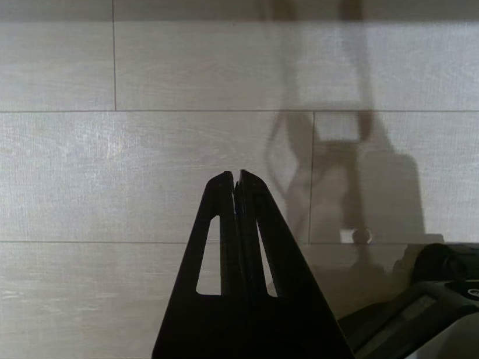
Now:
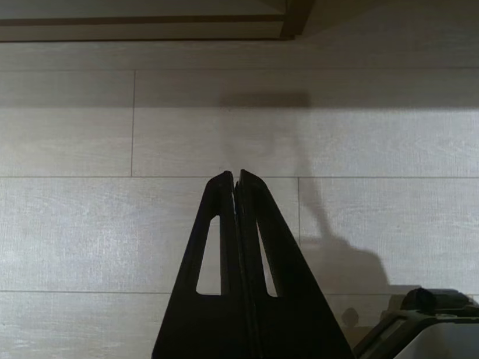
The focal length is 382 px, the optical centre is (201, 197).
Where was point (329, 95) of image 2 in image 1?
[360, 3]
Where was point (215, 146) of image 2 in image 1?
[215, 72]
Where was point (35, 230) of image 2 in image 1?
[9, 175]
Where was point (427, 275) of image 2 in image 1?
[450, 223]
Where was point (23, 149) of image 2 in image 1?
out of view
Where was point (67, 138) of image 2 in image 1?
[35, 62]
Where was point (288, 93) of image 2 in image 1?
[308, 1]
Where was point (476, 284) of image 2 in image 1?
out of view
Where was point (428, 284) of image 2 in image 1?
[450, 234]
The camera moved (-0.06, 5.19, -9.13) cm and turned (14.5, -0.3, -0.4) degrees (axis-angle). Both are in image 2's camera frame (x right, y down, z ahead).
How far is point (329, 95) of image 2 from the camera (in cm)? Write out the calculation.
In image 1: (360, 3)
Lens distortion: small
Without the rotation = (360, 3) rotated by (-14.5, 0.3, 0.4) degrees = (349, 114)
Shift in x = 349 - 329 = 20 px
Pixels from centre = 349 - 201 = 148 px
Depth = (focal length · move right - pixels from centre · move ahead) / shift = (382 · (-0.06) - 148 · (-9.13)) / 20 = (-22.92 - (-1351.24)) / 20 = 1328.32 / 20 = 66.4 cm
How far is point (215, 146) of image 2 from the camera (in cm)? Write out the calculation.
In image 1: (215, 72)
Lens distortion: small
Without the rotation = (215, 72) rotated by (-14.5, 0.3, 0.4) degrees = (217, 173)
Shift in y = 173 - 146 = 27 px
Pixels from centre = 173 - 197 = -24 px
Depth = (focal length · move down - pixels from centre · move ahead) / shift = (382 · 5.19 - (-24) · (-9.13)) / 27 = (1982.58 - 219.12) / 27 = 1763.46 / 27 = 65.3 cm
